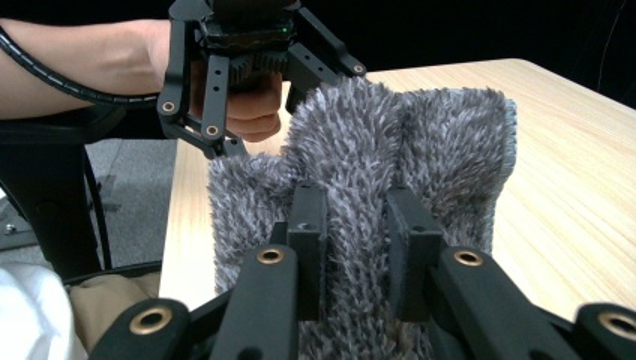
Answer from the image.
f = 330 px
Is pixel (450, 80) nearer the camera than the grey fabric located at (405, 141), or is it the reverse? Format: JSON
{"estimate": "grey fabric located at (405, 141)"}
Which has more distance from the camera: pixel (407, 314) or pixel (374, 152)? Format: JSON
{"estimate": "pixel (374, 152)"}
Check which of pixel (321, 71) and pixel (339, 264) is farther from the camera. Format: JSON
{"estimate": "pixel (321, 71)"}
